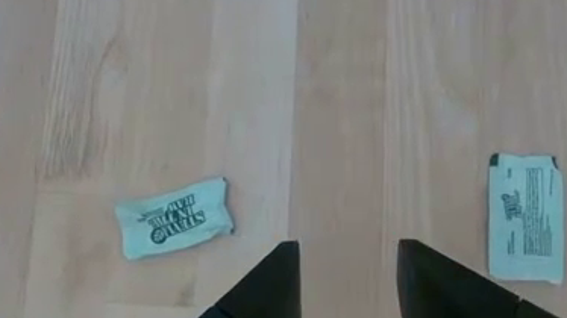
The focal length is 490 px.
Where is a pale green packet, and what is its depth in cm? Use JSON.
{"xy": [172, 220], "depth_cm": 24.7}
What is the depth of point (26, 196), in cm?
26.3
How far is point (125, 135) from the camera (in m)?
0.261
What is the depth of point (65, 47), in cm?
27.2
